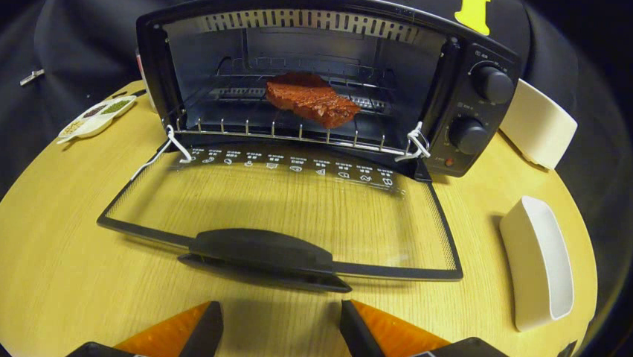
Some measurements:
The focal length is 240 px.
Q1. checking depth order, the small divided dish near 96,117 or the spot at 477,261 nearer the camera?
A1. the spot at 477,261

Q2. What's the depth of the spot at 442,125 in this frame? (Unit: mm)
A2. 197 mm

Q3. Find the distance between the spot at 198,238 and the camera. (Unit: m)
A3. 0.137 m

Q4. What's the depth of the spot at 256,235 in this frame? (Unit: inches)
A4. 5.5 in

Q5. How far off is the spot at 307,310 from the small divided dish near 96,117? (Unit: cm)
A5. 50.8 cm

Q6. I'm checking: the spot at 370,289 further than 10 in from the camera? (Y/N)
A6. N

